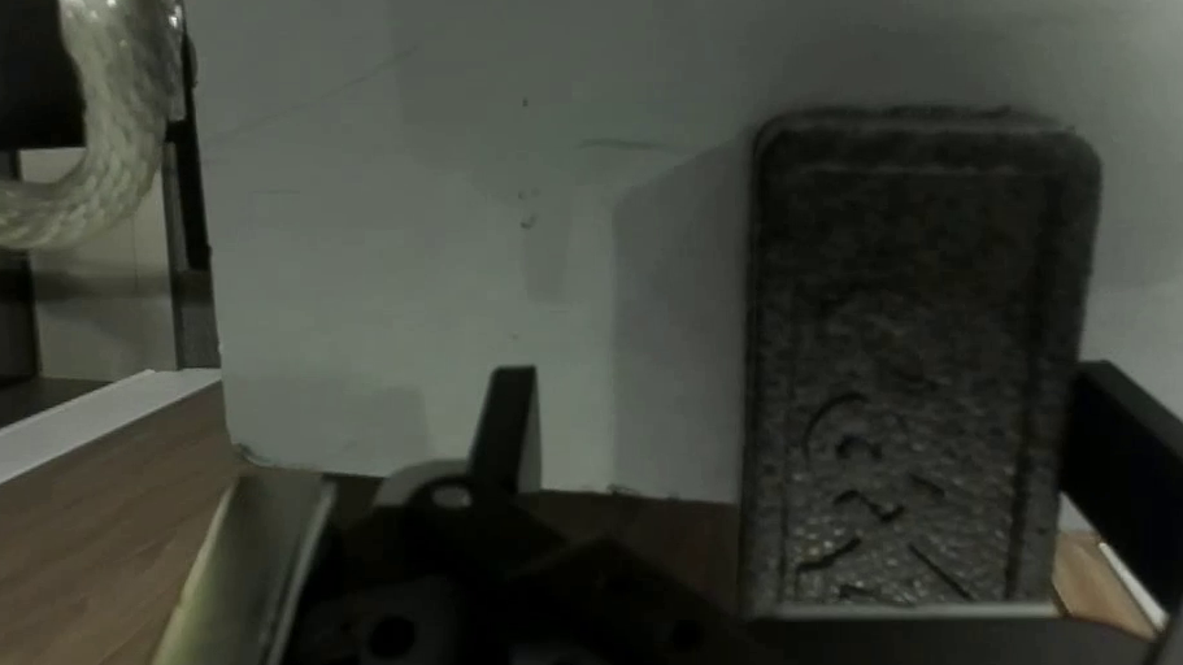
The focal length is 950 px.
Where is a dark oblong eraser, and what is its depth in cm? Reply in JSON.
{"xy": [923, 204], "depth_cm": 14.2}
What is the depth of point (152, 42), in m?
0.221
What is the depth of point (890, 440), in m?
0.150
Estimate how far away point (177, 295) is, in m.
1.269
